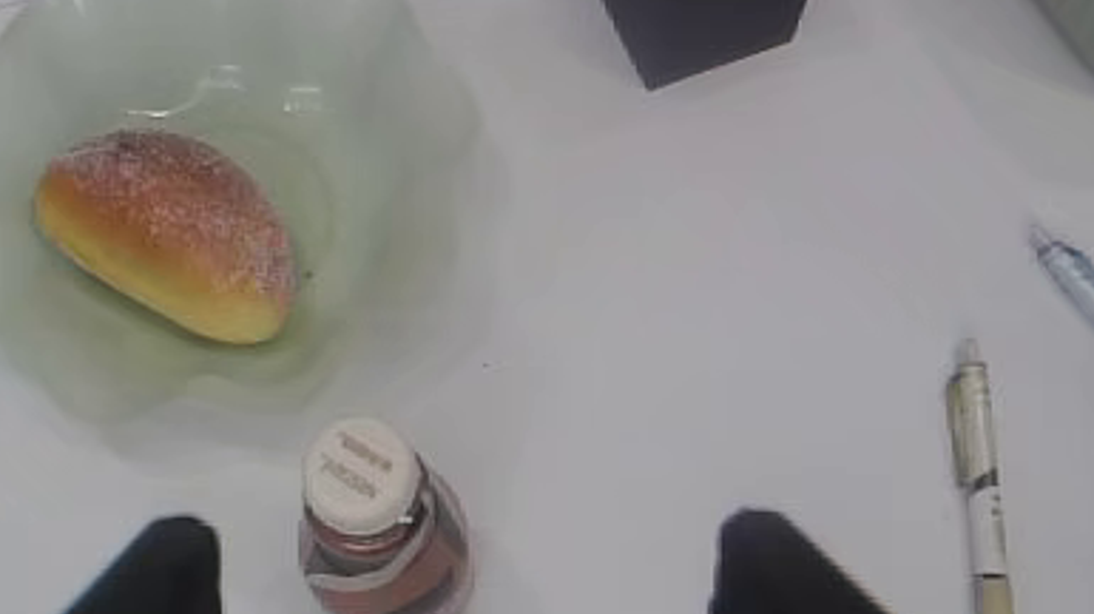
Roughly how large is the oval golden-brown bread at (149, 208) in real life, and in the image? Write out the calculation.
True size ≈ 10.6 cm
Opposite edges: (64, 156), (291, 296)
Size in pixels = √((291 - 64)² + (296 - 156)²) = 267 px
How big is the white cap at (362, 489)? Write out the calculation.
True size ≈ 3.2 cm
Opposite edges: (362, 419), (362, 535)
Size in pixels = 535 - 419 = 116 px
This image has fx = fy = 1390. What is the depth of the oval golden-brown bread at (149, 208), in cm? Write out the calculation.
Depth = focal length × true size / size in pixels = 1390 × 10.6 / 267 = 55.2 cm
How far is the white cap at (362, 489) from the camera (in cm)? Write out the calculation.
Depth = focal length × true size / size in pixels = 1390 × 3.2 / 116 = 38.3 cm
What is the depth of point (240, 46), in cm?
61.5
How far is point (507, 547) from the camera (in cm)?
54.0
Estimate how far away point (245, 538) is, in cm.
54.6
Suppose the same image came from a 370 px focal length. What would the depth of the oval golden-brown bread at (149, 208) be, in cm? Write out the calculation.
Depth = focal length × true size / size in pixels = 370 × 10.6 / 267 = 14.7 cm
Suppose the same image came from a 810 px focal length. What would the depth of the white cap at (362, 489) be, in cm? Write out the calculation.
Depth = focal length × true size / size in pixels = 810 × 3.2 / 116 = 22.3 cm
